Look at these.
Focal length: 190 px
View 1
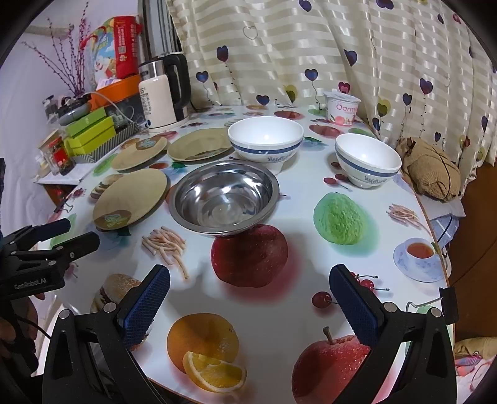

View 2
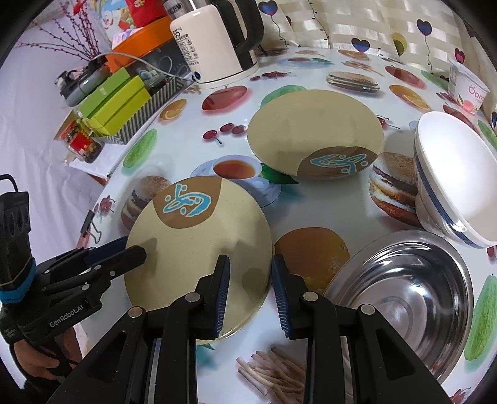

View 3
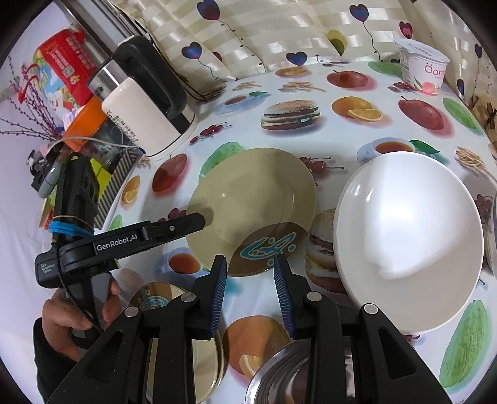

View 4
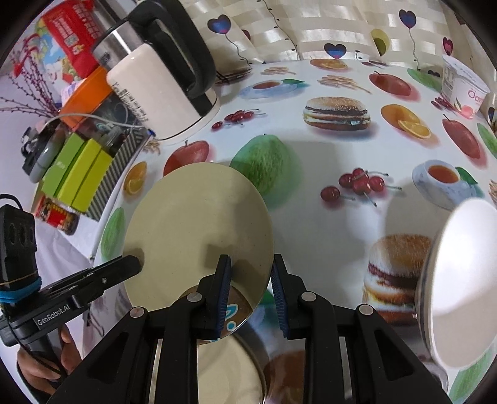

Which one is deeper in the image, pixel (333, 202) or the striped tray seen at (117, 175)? the striped tray seen at (117, 175)
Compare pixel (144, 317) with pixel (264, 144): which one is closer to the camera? pixel (144, 317)
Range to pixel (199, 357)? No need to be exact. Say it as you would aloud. fourteen centimetres
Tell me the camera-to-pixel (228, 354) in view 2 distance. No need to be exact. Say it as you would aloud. twelve centimetres
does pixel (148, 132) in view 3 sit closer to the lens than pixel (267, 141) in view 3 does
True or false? false
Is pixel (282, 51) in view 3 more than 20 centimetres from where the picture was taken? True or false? true
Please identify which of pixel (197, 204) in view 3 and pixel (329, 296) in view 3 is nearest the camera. pixel (329, 296) in view 3
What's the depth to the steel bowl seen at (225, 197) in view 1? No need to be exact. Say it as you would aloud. twenty-six centimetres
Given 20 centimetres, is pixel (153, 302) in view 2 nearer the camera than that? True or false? true
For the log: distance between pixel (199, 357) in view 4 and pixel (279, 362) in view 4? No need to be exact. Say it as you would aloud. eight centimetres
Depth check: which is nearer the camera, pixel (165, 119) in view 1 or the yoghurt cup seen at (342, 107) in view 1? the yoghurt cup seen at (342, 107) in view 1
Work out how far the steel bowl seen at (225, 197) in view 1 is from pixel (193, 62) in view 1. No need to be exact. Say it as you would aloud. fifty-eight centimetres
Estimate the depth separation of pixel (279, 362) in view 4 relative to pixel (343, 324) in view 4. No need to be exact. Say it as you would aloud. six centimetres
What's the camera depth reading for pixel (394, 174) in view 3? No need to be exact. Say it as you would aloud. nine centimetres
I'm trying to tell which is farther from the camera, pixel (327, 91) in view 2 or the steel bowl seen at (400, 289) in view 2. pixel (327, 91) in view 2
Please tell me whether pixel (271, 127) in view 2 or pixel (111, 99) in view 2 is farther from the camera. pixel (111, 99) in view 2
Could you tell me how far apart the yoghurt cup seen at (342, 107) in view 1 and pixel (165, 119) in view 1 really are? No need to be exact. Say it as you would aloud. fifty-two centimetres
